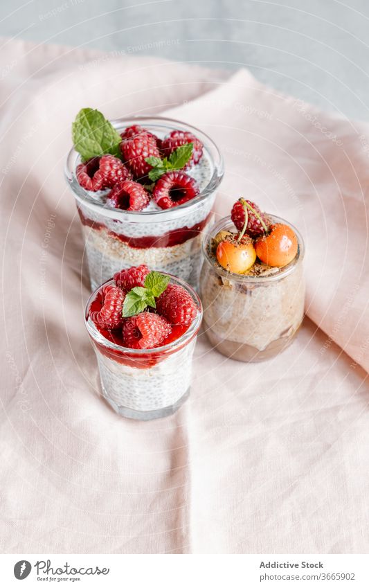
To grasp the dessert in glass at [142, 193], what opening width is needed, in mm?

~78 mm

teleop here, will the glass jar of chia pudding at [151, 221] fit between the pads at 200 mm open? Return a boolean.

true

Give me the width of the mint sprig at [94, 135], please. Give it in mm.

~21 mm

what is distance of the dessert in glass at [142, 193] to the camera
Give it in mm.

~464 mm

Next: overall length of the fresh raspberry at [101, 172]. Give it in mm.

~25 mm

